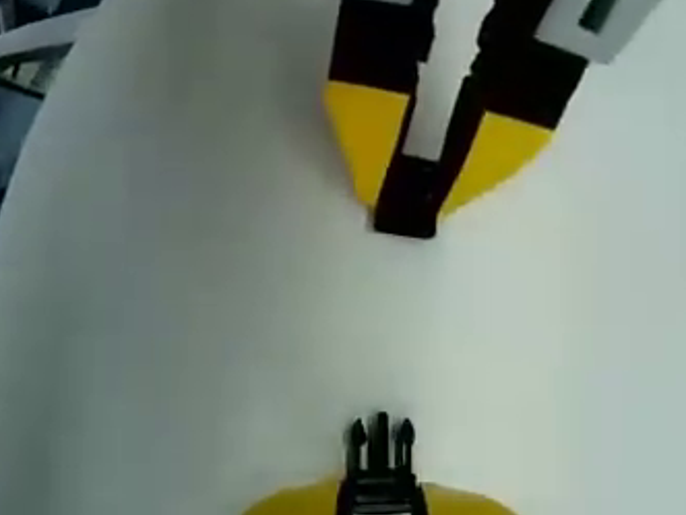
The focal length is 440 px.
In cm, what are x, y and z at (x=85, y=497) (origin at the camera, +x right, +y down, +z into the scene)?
(-8.5, 7.3, 10.6)

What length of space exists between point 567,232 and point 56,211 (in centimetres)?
18.1

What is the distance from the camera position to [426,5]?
0.263 feet

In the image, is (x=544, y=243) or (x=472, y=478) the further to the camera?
(x=544, y=243)

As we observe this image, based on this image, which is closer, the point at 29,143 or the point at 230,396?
the point at 230,396

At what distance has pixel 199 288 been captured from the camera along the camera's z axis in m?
0.13

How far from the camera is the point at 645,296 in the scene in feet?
0.44

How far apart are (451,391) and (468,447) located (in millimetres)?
18

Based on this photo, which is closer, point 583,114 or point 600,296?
point 600,296

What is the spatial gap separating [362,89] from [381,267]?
56 millimetres

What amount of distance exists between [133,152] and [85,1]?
11.4cm

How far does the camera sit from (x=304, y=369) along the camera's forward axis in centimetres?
12.1

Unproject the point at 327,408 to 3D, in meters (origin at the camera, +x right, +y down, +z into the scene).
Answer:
(-0.005, 0.043, 0.118)

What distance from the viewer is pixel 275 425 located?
0.12 meters

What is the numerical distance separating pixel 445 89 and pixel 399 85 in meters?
0.07

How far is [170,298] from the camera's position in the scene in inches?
4.91

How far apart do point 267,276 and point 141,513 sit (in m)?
0.09

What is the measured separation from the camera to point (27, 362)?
0.12 metres

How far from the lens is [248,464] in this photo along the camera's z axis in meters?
0.11

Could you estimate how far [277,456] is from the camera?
11.4 centimetres

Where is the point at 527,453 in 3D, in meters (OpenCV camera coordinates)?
(0.057, 0.061, 0.117)
